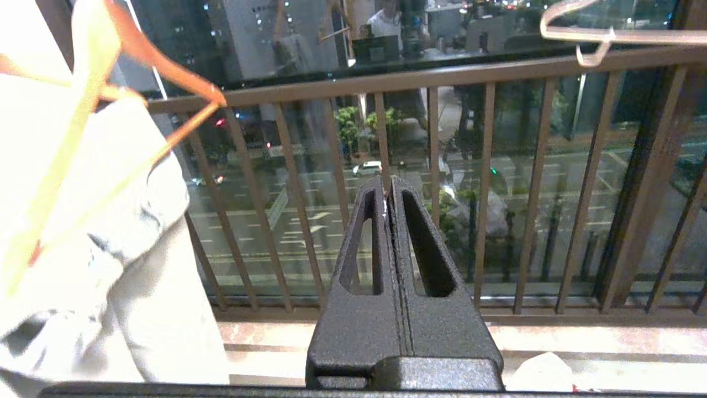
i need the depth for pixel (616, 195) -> 0.945 metres.
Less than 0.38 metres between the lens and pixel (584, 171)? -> No.
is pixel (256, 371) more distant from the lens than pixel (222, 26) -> Yes.
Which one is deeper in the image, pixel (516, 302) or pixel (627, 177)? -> Pixel (516, 302).
